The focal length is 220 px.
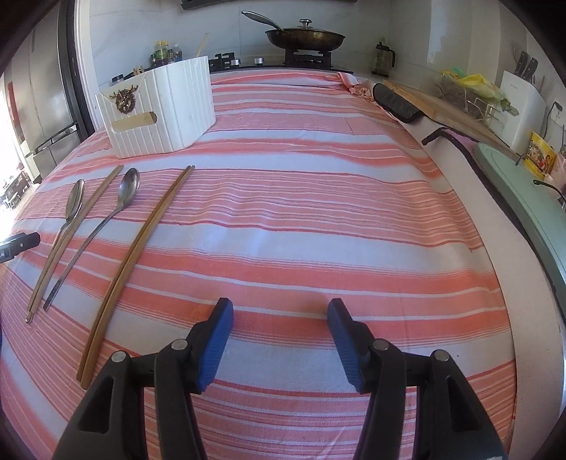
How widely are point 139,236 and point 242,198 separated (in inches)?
3.78

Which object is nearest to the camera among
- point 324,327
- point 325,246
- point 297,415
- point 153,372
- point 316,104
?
point 153,372

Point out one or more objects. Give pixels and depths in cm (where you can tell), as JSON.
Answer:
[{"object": "green tray", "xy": [523, 191]}, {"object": "cutting board", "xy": [442, 105], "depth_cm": 25.2}, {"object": "lidded pan", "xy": [304, 35]}, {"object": "large spoon", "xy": [72, 205]}, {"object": "knife block", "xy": [523, 103]}]

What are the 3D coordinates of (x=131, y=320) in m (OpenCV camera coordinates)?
(-0.096, 0.050, 0.112)

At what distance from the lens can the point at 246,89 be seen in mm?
479

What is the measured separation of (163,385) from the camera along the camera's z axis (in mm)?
51

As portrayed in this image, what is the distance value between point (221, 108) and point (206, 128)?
126 mm

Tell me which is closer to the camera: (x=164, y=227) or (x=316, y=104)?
(x=164, y=227)

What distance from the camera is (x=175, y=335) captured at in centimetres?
10.9

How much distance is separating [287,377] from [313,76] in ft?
2.19

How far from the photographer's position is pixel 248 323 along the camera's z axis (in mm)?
116

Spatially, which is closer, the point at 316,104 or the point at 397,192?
the point at 397,192

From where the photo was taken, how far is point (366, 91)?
456 millimetres

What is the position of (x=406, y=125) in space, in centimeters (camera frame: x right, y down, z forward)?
(21.7, -20.4, 28.3)

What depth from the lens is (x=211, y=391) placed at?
9.0 centimetres

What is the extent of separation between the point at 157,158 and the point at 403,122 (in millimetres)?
384

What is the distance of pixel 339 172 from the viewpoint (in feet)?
0.67

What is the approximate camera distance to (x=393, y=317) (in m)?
0.11
